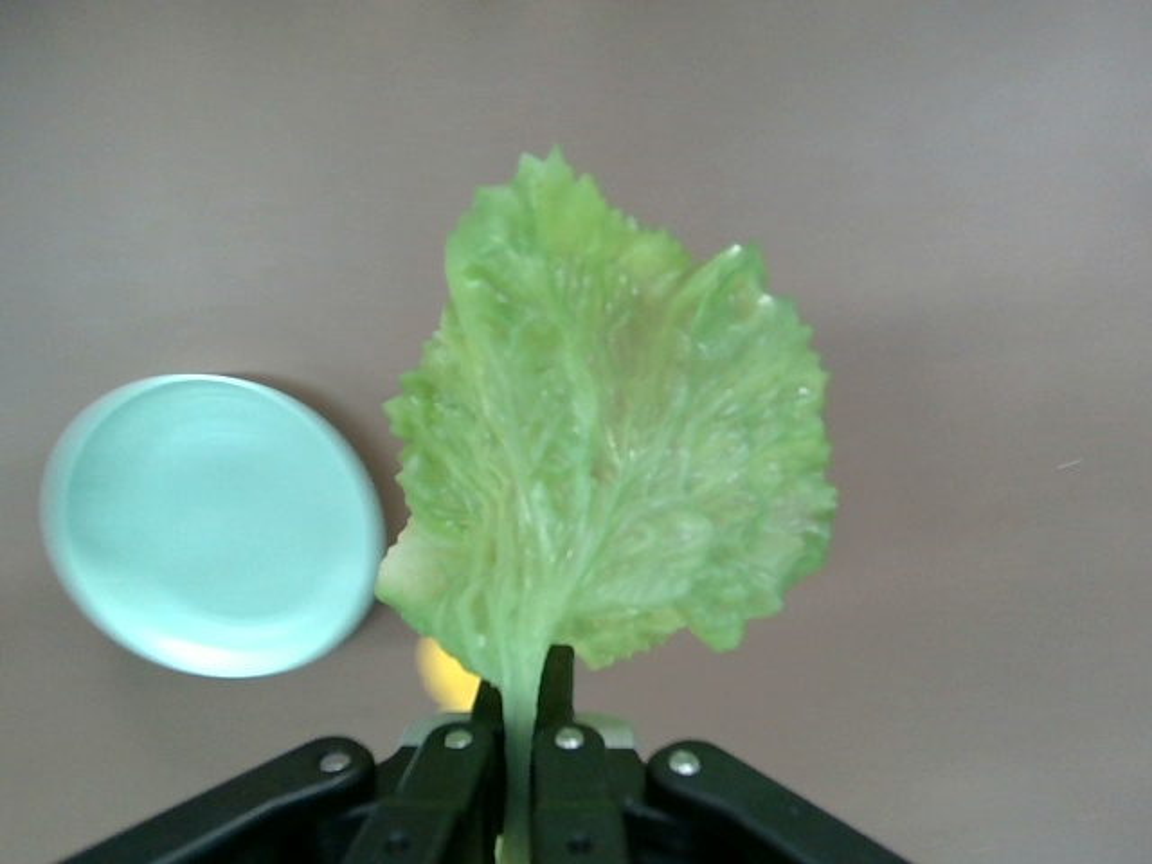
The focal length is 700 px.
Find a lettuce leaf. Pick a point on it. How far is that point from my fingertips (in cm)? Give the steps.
Where the fingertips would meet: pixel (534, 688), depth ~ 16.4 cm
Lettuce leaf: pixel (612, 468), depth ~ 13.6 cm
Forward = object depth - fingertip depth = 13.6 - 16.4 = -2.8 cm
Right of the fingertips ~ 1.7 cm
Down from the fingertips ~ -5.3 cm
Total distance = sqrt(forward**2 + right**2 + down**2) = sqrt((-2.8)**2 + 1.7**2 + (-5.3)**2) = 6.2 cm
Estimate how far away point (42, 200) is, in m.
0.405
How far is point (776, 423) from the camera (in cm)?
14.0
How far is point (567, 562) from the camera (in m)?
0.134
